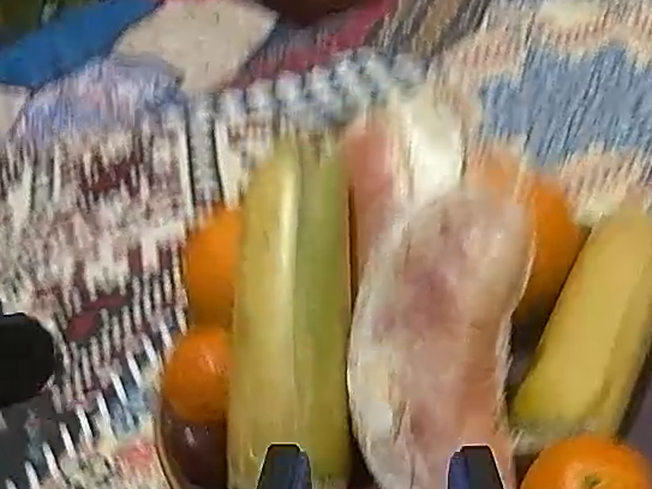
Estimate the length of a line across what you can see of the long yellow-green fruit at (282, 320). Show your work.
True size ≈ 3.4 cm
Endpoints: (233, 320), (350, 320)
Size in the image = 350 − 233 = 117 px
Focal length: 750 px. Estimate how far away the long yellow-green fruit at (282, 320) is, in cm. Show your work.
Depth = focal length × true size / size in the image = 750 × 3.4 / 117 = 21.8 cm
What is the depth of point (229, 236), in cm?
26.2
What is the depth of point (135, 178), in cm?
37.0
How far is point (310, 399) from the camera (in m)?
0.20
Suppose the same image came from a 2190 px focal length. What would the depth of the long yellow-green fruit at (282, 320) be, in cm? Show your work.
Depth = focal length × true size / size in the image = 2190 × 3.4 / 117 = 63.6 cm
